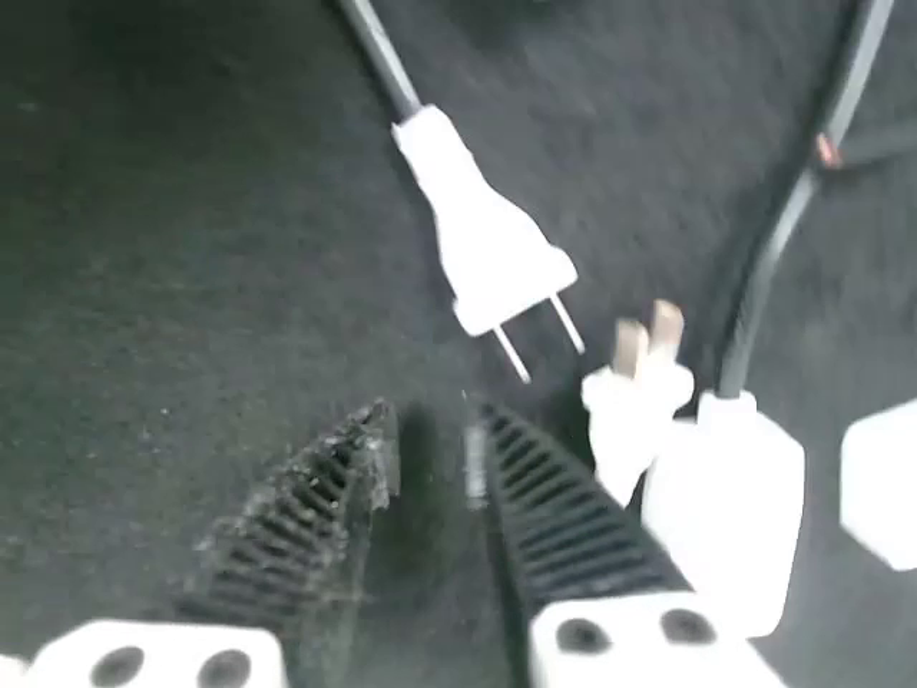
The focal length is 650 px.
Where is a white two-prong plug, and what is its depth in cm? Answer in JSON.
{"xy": [502, 265], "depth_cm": 12.3}
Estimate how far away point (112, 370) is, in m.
0.13
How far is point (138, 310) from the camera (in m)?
0.12
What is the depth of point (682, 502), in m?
0.14
